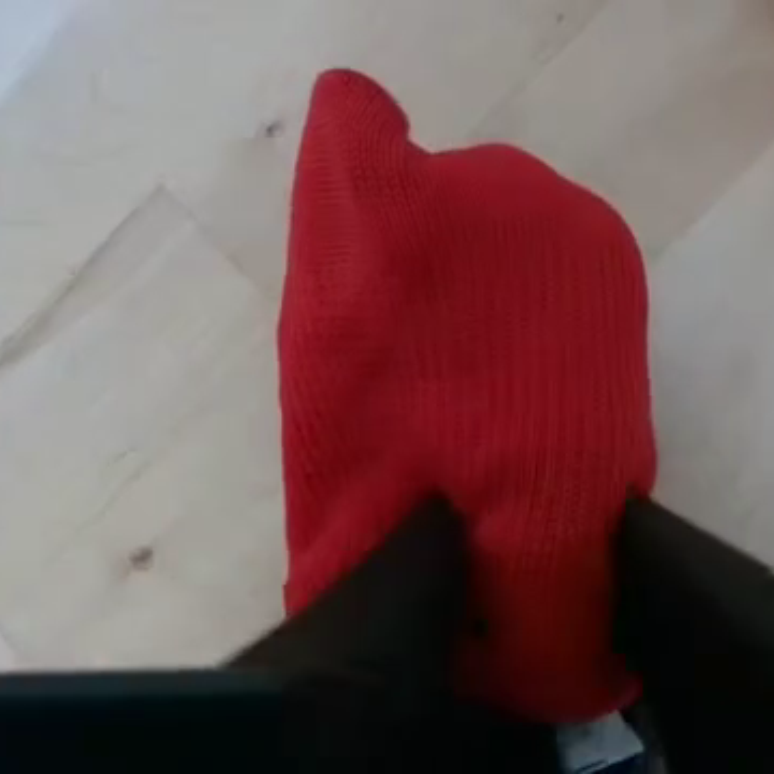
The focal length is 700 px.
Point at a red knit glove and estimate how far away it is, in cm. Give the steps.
Position in the image: (461, 330)
Opposite edges: (282, 381), (648, 413)
Apparent size = sqrt((648 - 282)**2 + (413 - 381)**2) = 367 px
Real size ~ 5.2 cm
Distance from the camera = focal length * real size / apparent size = 700 * 5.2 / 367 = 9.9 cm
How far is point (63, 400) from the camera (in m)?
0.150
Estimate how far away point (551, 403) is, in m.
0.092
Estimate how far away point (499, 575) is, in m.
0.089
